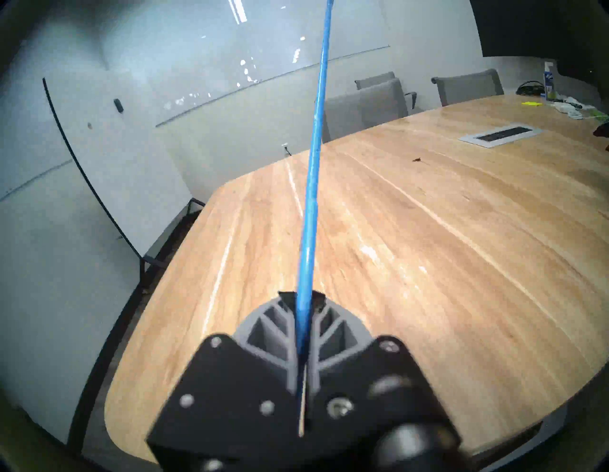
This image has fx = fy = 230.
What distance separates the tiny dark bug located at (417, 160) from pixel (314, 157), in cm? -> about 48.1 cm
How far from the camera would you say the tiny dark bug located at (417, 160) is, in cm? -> about 53.8 cm
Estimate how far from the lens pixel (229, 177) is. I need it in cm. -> about 271.2 cm
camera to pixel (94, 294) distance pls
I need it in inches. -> about 54.3 in
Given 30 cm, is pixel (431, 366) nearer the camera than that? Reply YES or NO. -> YES
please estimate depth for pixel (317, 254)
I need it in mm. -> about 353 mm
